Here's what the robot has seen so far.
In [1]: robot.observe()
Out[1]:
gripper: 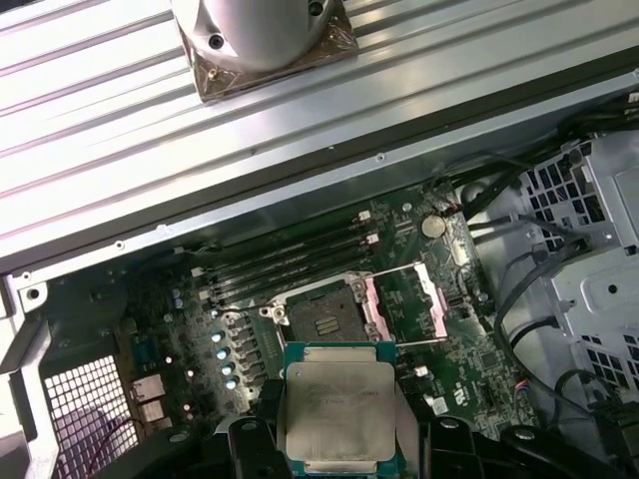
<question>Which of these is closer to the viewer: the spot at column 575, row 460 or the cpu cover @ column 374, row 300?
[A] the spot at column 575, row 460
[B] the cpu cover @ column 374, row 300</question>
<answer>A</answer>
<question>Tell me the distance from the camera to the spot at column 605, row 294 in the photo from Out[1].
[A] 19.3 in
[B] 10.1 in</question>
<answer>B</answer>
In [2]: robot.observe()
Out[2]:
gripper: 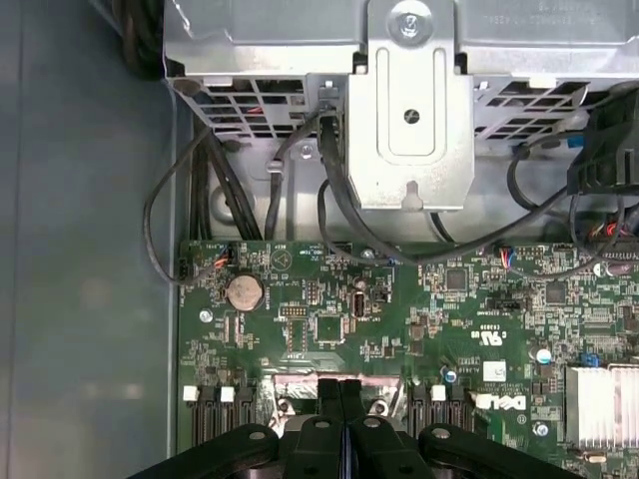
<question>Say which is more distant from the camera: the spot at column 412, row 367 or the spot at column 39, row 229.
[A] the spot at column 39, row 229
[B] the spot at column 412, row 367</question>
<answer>B</answer>
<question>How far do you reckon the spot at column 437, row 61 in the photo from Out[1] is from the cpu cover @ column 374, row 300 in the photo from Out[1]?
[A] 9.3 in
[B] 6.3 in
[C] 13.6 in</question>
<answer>A</answer>
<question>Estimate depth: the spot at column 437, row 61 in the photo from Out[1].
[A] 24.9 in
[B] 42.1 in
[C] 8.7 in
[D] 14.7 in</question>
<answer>D</answer>
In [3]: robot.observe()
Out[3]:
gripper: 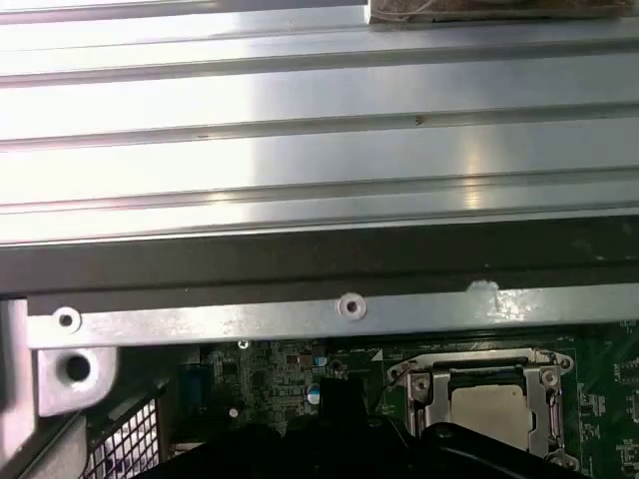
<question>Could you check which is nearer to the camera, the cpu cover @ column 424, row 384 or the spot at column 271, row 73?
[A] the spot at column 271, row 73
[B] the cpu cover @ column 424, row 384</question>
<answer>B</answer>
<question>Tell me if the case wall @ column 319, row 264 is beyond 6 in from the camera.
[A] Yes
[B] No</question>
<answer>B</answer>
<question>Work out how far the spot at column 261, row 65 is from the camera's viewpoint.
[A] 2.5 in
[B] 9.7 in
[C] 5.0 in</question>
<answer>B</answer>
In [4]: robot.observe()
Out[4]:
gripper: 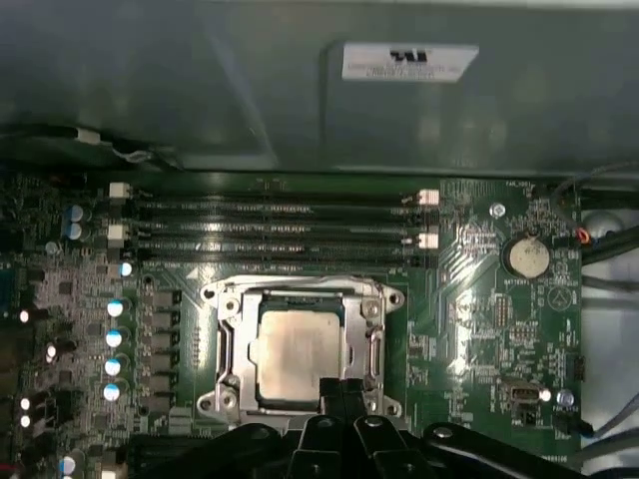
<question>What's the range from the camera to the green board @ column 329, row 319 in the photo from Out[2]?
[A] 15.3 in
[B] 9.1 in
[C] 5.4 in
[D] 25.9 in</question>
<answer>B</answer>
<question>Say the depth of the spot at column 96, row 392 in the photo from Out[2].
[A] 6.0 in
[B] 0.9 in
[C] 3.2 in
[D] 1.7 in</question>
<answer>A</answer>
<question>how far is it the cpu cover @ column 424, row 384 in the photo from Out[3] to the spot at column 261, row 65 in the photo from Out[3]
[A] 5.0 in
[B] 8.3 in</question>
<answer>B</answer>
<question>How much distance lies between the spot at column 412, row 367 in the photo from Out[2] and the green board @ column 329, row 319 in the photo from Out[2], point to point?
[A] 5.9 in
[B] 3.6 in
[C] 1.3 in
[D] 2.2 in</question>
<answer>D</answer>
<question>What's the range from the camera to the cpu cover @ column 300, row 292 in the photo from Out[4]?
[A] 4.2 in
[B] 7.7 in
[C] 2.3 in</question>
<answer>B</answer>
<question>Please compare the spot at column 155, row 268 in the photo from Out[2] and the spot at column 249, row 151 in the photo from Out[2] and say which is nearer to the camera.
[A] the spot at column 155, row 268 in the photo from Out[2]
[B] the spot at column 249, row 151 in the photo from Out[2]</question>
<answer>A</answer>
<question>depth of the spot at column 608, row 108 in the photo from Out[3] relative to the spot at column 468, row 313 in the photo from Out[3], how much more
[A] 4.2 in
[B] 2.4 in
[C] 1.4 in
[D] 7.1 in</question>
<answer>D</answer>
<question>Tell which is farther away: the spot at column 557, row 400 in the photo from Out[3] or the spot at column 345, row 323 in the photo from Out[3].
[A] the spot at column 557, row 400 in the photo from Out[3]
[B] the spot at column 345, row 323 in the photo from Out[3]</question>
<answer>A</answer>
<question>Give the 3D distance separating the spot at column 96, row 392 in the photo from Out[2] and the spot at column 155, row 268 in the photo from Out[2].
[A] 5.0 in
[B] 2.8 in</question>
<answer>B</answer>
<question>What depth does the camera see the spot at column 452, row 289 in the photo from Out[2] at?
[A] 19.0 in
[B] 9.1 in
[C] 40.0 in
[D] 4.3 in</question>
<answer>B</answer>
